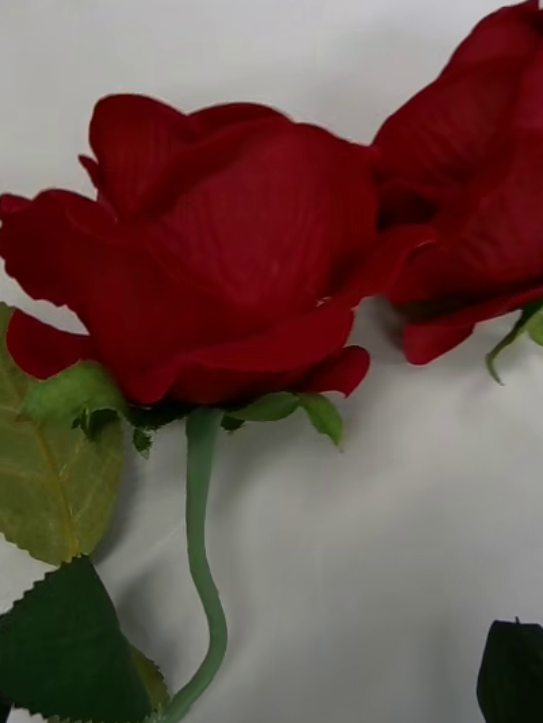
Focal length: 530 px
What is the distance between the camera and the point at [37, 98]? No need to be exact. 16 centimetres
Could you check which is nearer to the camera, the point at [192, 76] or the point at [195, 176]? The point at [195, 176]
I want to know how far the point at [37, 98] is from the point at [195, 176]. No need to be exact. 10 centimetres
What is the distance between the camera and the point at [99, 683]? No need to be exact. 10 centimetres
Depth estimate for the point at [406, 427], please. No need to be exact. 17 centimetres
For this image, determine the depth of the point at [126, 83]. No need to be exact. 17 centimetres
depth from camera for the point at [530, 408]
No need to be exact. 18 centimetres
